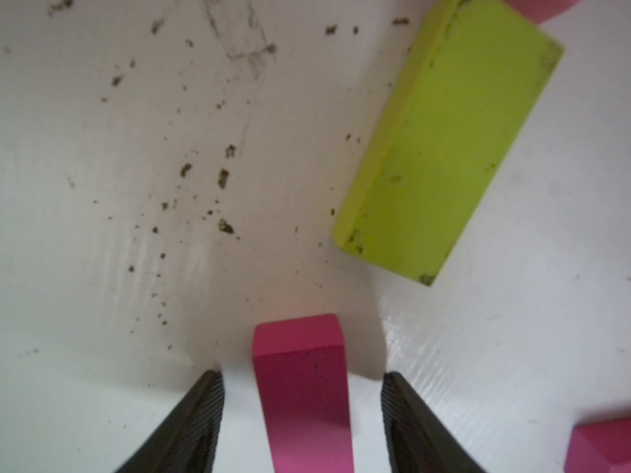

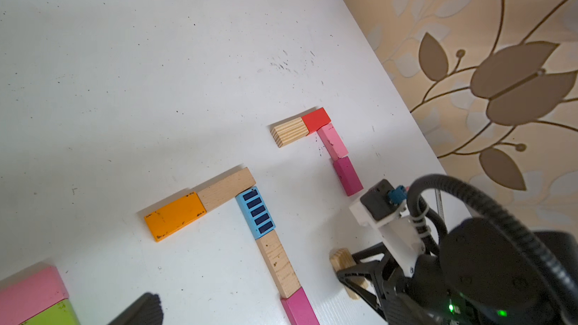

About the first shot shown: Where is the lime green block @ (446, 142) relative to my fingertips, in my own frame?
3.4cm right / 7.8cm up / 0.4cm forward

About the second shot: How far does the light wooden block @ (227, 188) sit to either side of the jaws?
6.2cm left

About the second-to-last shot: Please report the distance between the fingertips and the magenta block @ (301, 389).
1.8cm

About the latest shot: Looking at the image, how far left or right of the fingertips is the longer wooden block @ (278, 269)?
0.2cm right

